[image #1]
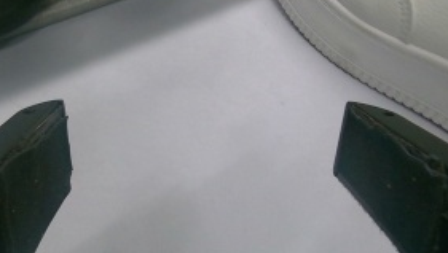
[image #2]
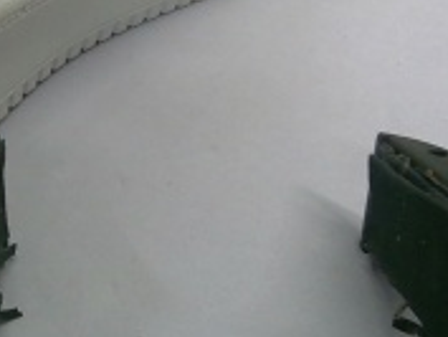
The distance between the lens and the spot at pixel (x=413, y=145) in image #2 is 93 mm.
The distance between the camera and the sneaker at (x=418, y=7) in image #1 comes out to 174 mm.
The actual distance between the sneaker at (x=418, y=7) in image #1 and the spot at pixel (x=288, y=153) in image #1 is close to 92 mm.
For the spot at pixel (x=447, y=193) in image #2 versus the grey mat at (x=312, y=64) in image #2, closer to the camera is the spot at pixel (x=447, y=193) in image #2.
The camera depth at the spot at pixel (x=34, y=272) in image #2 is 101 mm.
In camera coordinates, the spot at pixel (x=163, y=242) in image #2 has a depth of 108 mm.
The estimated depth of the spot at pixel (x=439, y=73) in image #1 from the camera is 178 mm.
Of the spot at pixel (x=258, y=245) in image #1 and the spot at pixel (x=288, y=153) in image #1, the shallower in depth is the spot at pixel (x=258, y=245) in image #1.
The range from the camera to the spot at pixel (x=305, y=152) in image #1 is 173 mm.
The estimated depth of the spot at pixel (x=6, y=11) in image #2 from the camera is 100 mm.
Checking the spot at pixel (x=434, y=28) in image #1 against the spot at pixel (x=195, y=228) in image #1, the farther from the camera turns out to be the spot at pixel (x=434, y=28) in image #1.
